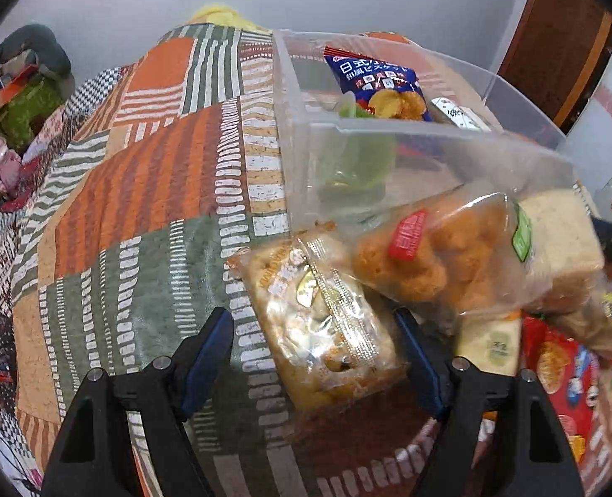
what is distance of pixel (494, 173) to the camera
Answer:
about 108 mm
Can you estimate how far pixel (262, 377) is from pixel (291, 215)?
Answer:
about 80 mm
Estimate depth: pixel (226, 348).
Answer:
about 99 mm
Distance, pixel (494, 173) to pixel (226, 348)?
Answer:
about 159 mm
Kindly provide the distance between pixel (210, 79) and pixel (348, 72).
Answer:
about 316 mm
What distance is pixel (291, 215) from the camera at?
Answer:
about 129 mm
How much distance separates the camera from pixel (210, 79)?
Answer:
about 351 mm
Find how much deeper pixel (348, 72) is than pixel (262, 377) in this image.
Answer:
about 54 mm
